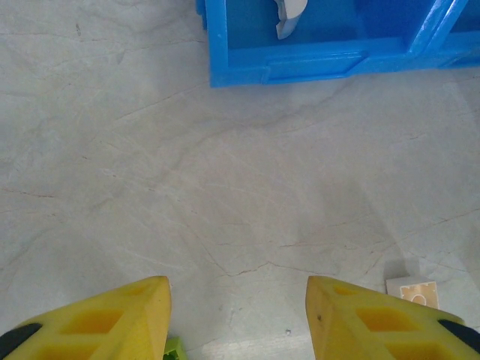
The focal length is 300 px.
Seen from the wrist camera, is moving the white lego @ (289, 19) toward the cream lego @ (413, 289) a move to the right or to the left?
Right.
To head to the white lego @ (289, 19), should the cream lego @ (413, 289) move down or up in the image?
Up.
